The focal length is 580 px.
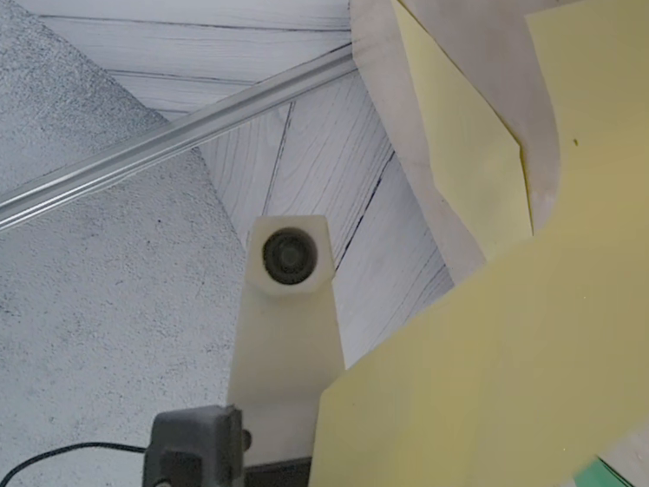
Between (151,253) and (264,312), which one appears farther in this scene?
(151,253)

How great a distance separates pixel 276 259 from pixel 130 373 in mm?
643

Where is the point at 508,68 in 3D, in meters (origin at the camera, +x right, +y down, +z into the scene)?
(0.084, -0.074, 0.248)

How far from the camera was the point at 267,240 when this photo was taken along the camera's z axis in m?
0.223

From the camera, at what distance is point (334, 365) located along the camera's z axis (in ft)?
0.685

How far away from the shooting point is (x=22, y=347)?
0.823 meters

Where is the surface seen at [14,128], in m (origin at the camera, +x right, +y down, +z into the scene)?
(-0.290, -0.111, 0.653)

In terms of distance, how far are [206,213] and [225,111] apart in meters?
0.124

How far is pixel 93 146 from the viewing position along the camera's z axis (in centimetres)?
76.6

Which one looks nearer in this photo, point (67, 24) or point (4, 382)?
point (67, 24)

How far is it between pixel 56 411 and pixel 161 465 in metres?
0.695

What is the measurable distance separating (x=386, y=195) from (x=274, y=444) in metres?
0.592

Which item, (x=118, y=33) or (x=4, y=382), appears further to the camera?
(x=4, y=382)

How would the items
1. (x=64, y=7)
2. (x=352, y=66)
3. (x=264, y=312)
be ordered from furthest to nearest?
1. (x=352, y=66)
2. (x=64, y=7)
3. (x=264, y=312)

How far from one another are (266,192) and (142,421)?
11.59 inches

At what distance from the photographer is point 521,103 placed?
0.252m

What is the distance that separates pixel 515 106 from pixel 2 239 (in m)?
0.730

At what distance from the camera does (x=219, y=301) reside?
80.9 centimetres

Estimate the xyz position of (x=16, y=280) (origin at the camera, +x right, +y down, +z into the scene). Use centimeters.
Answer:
(-35.2, 3.3, 82.4)

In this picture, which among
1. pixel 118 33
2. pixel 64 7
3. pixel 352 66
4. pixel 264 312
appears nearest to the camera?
pixel 264 312

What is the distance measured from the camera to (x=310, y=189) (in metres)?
0.783

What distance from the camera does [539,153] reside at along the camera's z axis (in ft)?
0.841

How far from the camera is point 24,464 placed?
81.1 centimetres
